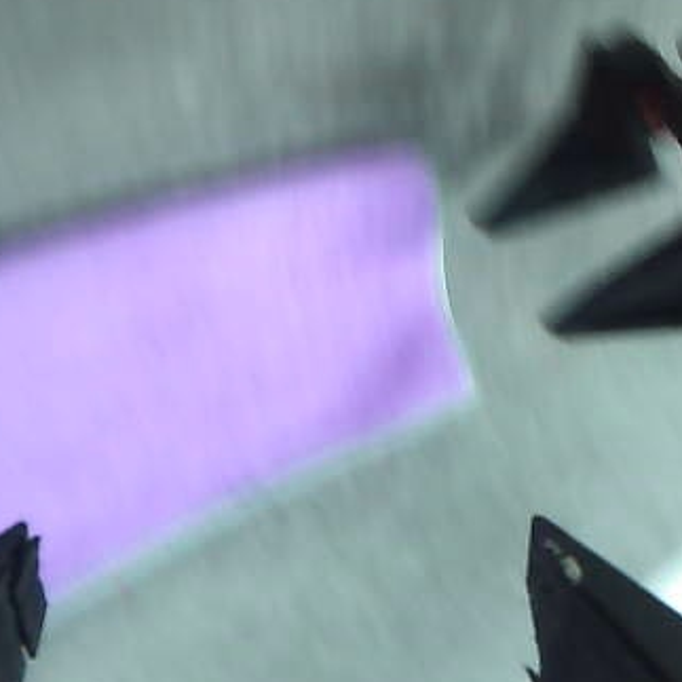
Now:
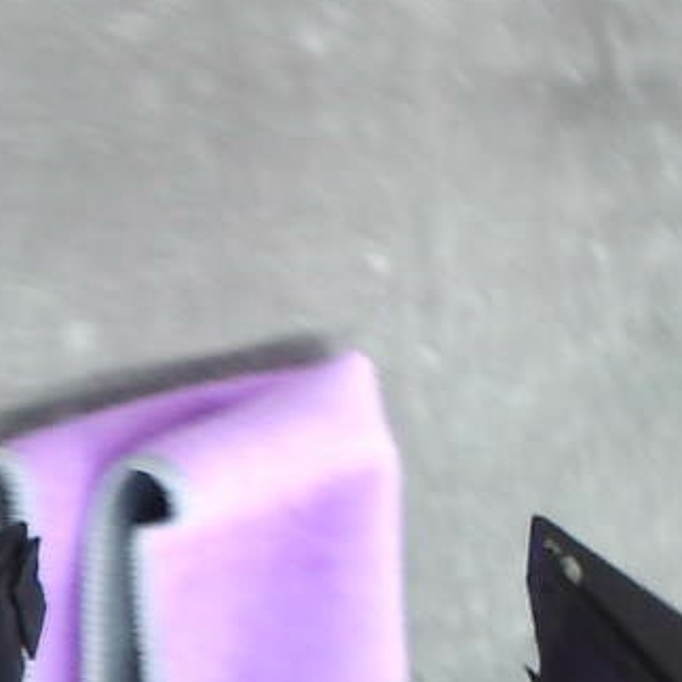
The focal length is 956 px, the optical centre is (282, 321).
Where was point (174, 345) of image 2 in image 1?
out of view
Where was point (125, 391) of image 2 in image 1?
out of view
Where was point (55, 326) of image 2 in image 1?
out of view
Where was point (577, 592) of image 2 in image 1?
on the gripper
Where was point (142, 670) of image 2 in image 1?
out of view
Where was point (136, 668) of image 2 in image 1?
out of view
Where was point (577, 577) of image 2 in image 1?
on the gripper
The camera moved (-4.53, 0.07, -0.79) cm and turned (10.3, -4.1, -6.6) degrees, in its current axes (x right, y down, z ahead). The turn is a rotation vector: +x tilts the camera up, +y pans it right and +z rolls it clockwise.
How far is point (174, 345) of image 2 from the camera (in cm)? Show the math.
Same point in image 1: out of view, so can't triangulate
Depth by eye ~ 32.4 cm
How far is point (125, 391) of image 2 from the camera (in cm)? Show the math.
Same point in image 1: out of view, so can't triangulate
Depth by eye ~ 31.3 cm
